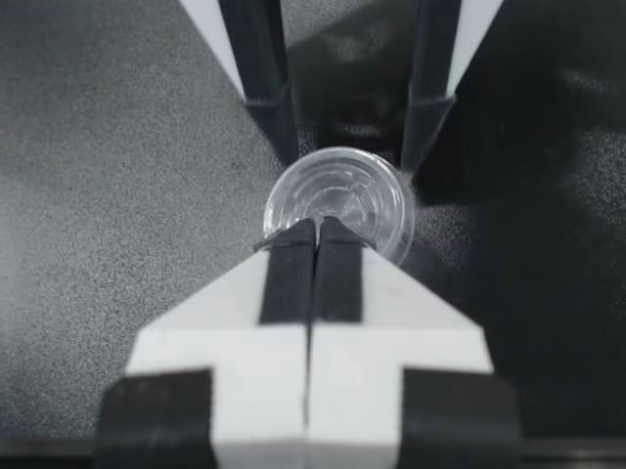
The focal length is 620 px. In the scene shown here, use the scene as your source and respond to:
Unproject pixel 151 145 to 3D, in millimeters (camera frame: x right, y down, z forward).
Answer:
(-66, -41, 260)

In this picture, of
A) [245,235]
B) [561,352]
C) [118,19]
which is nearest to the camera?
[561,352]

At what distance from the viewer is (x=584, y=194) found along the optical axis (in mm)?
200

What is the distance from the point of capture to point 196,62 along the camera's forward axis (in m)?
0.266

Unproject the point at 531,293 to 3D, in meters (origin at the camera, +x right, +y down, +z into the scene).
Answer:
(0.069, 0.016, 0.195)

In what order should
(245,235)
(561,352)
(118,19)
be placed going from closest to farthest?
(561,352) → (245,235) → (118,19)

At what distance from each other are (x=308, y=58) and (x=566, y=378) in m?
0.152

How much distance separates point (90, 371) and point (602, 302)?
0.591ft

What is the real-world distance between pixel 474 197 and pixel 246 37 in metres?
0.097

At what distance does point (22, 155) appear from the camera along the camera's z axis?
0.920 ft

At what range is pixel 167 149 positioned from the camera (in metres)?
0.256

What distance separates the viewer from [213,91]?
258 millimetres

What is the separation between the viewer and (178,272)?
0.777ft

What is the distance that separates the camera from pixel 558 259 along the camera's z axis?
0.643ft

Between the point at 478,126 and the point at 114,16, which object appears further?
the point at 114,16

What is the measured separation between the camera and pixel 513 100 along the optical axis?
21.8 centimetres

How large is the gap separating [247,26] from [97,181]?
0.444 feet

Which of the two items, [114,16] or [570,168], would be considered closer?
[570,168]

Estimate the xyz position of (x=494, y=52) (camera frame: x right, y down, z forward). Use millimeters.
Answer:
(67, -69, 226)

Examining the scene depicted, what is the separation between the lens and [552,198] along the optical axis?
0.664ft

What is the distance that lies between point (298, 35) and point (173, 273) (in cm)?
10.8

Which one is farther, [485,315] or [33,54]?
[33,54]

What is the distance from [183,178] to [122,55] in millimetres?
75
